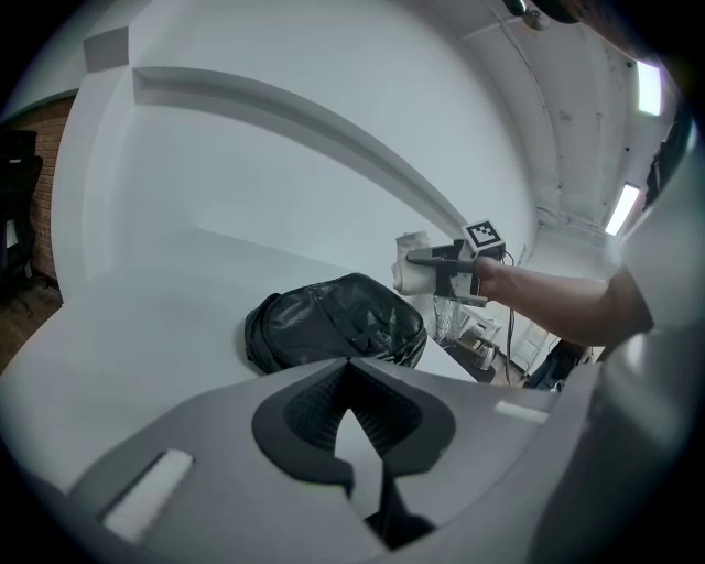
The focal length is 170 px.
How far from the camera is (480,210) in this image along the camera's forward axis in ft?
3.934

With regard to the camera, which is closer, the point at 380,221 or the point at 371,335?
the point at 371,335

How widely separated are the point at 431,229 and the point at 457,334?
883mm

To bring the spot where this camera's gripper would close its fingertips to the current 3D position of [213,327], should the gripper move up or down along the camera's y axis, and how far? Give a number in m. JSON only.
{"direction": "down", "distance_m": 0.030}

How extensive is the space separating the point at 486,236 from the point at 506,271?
0.245 ft

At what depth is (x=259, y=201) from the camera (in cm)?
72.7

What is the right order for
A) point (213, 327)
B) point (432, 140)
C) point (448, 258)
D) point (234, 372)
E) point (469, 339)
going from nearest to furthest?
point (234, 372) → point (213, 327) → point (448, 258) → point (432, 140) → point (469, 339)

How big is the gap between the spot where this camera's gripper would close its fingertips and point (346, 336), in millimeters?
181

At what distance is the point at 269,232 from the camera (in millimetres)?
814

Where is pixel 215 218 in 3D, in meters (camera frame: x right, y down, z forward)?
(-0.681, -0.315, 0.673)

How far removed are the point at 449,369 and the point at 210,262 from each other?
808 mm

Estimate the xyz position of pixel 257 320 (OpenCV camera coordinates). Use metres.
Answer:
(-0.155, 0.064, 0.250)

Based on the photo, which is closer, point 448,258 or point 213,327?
point 213,327

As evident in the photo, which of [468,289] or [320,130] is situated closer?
[468,289]

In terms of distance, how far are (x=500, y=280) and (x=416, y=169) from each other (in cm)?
87.9

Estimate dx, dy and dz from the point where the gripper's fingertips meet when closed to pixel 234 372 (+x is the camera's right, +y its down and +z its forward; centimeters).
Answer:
(-17.8, 8.1, 8.6)

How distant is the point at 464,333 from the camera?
57.83 inches

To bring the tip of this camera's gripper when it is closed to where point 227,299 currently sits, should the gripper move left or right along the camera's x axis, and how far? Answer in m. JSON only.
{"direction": "left", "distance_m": 0.289}

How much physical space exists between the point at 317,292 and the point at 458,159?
1329mm

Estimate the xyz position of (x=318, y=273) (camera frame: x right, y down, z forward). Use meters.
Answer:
(-0.149, -0.035, 0.764)

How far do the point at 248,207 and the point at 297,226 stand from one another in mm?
275

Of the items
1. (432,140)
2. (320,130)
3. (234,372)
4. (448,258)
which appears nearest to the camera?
(234,372)

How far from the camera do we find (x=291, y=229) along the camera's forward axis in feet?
2.797

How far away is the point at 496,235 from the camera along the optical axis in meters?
0.247

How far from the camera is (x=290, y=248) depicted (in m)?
0.894

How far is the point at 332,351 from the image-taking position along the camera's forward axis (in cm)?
24.5

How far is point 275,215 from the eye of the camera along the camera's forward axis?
78.9cm
